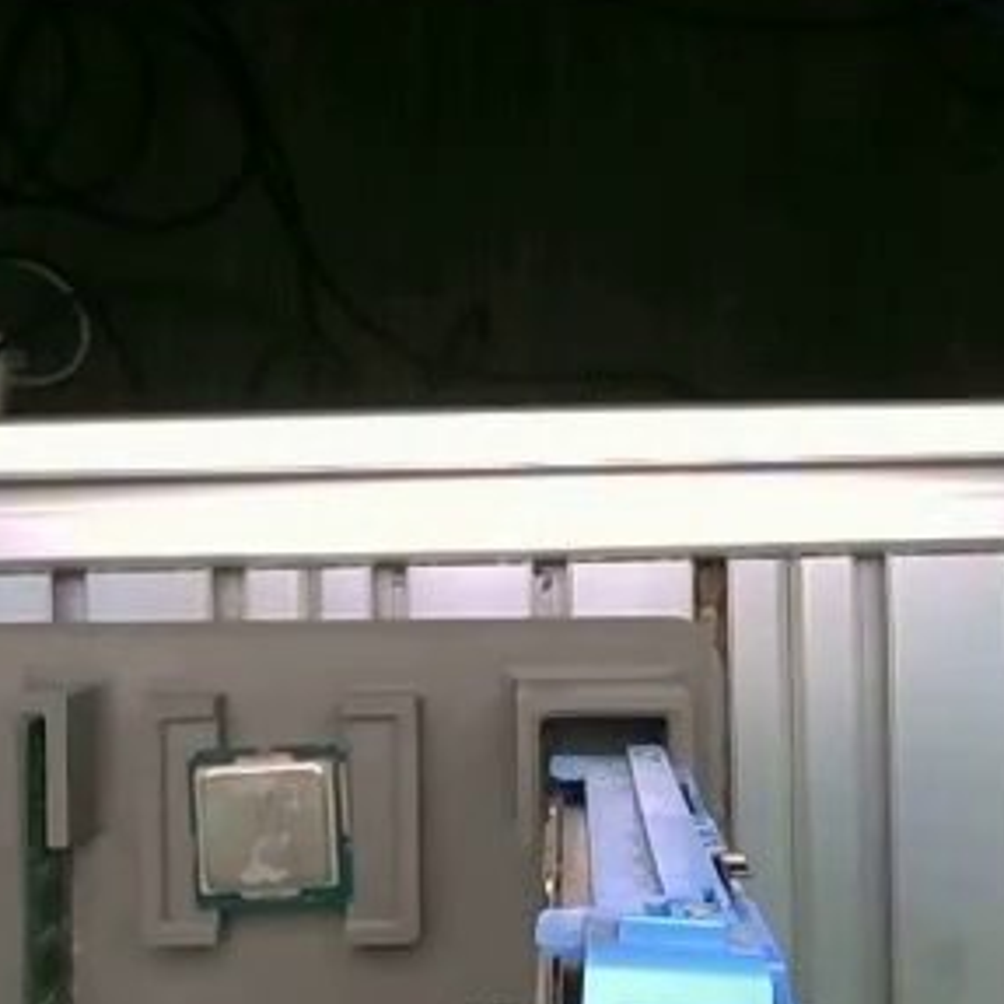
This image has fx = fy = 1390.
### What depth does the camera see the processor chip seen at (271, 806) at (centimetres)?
32.2 centimetres

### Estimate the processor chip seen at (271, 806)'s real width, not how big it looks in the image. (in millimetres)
34 millimetres

